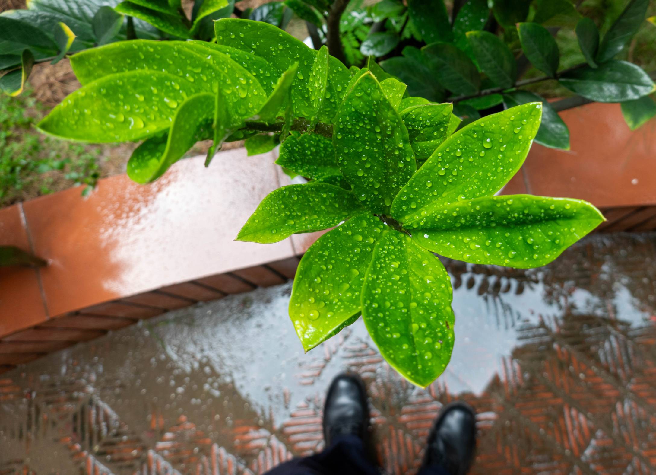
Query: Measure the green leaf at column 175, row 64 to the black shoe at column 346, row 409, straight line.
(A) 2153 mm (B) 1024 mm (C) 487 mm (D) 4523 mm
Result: B
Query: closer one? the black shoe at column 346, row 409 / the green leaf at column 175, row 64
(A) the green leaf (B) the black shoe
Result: A
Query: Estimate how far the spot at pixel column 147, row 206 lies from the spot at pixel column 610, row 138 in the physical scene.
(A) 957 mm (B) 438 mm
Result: A
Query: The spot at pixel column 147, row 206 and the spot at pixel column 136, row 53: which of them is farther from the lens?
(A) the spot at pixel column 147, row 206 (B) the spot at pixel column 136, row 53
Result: A
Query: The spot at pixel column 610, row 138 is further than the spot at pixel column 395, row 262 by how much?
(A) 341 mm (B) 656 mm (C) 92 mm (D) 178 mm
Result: B
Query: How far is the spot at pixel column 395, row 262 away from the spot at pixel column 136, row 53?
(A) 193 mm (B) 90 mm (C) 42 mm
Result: A
